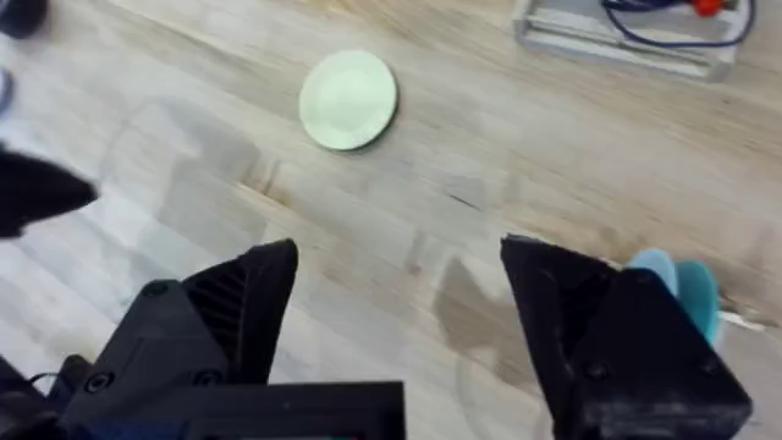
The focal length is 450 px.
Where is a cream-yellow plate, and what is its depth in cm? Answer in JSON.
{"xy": [348, 95], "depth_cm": 49.9}
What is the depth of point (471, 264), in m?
0.44
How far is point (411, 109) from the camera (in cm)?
47.9
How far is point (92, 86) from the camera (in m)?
0.62
